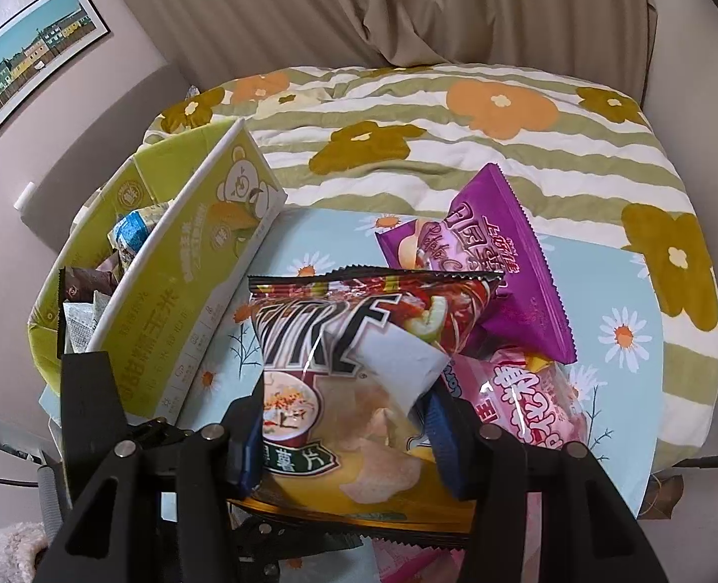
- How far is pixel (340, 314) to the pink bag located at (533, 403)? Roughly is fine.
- approximately 10 centimeters
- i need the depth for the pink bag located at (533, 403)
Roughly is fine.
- approximately 11 centimeters
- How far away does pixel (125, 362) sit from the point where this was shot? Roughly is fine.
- approximately 17 centimeters
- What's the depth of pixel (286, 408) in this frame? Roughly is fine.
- approximately 8 centimeters
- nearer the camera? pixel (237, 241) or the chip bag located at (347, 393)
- the chip bag located at (347, 393)
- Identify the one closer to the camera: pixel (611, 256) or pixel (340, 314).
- pixel (340, 314)
